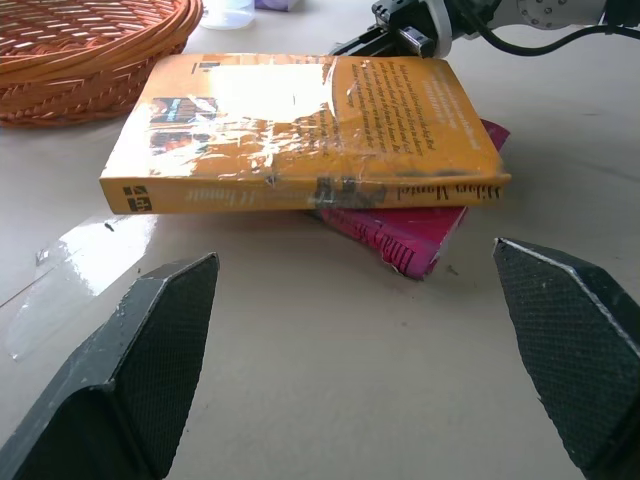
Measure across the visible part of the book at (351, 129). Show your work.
Physical span: about 21.0 cm
Endpoints: (120, 135), (481, 127)
Span in the image = sqrt((481 - 120)^2 + (135 - 127)^2) = 361 px
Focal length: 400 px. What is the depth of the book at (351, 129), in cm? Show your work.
Depth = focal length * physical span / span in the image = 400 * 21.0 / 361 = 23.3 cm
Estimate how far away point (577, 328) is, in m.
0.07
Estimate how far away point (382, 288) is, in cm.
21.3
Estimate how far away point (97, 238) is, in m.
0.24
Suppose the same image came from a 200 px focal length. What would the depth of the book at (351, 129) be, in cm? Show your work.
Depth = focal length * physical span / span in the image = 200 * 21.0 / 361 = 11.6 cm
